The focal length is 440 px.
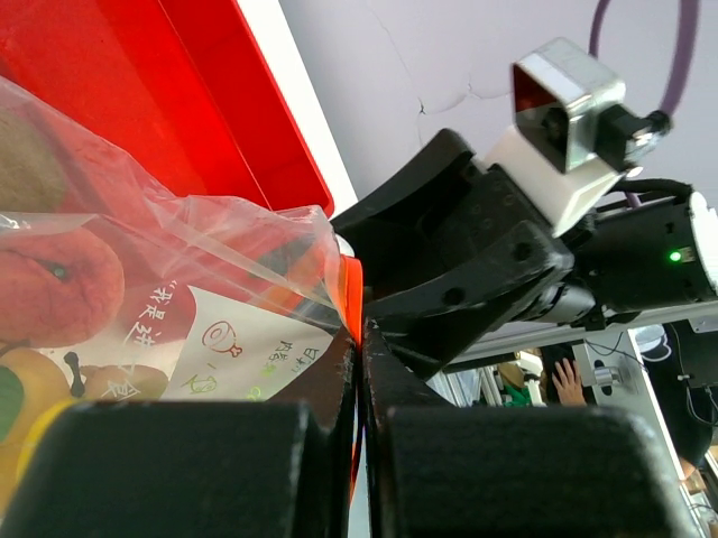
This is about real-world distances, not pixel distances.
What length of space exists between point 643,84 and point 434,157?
0.65 metres

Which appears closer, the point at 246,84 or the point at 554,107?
the point at 554,107

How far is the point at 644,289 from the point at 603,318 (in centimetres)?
4.7

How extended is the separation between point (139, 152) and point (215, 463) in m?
0.41

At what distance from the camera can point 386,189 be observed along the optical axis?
0.764 ft

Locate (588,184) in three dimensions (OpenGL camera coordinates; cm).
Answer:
(9.8, 3.8, -18.9)

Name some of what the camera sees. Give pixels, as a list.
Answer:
- zipper strip [352,294]

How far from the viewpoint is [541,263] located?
17.8 cm

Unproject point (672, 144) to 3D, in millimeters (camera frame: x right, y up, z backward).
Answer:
(495, 205, -693)

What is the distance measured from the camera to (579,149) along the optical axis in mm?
182

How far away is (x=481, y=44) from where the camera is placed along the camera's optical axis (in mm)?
730

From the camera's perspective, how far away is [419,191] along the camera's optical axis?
223 millimetres

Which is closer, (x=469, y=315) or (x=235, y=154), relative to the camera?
(x=469, y=315)

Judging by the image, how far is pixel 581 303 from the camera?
25.5cm

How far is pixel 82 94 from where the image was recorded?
34.1cm

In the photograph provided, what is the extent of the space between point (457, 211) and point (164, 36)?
399 millimetres

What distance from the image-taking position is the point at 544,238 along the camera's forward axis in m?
0.18

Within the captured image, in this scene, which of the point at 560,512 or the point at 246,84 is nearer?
the point at 560,512
